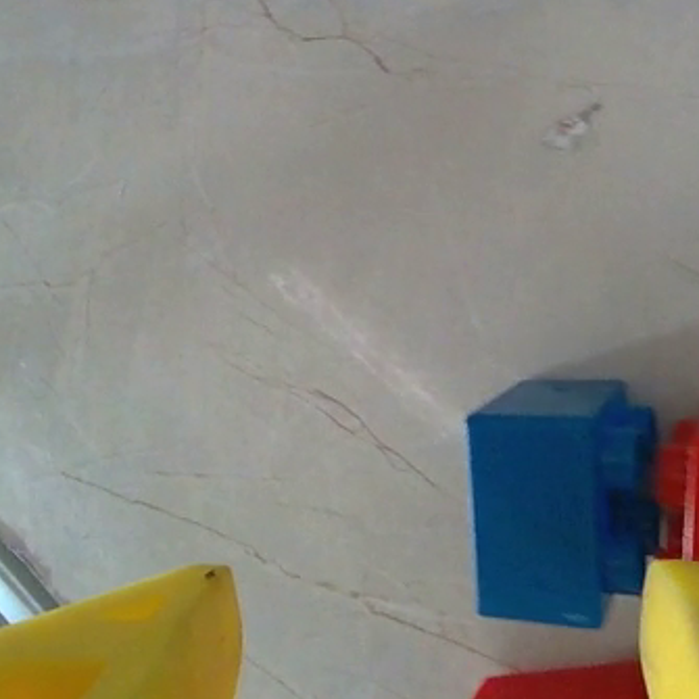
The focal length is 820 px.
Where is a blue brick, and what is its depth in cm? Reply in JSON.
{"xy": [562, 449], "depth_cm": 11.9}
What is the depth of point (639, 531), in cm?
12.1
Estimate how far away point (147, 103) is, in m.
0.180
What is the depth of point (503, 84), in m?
0.148
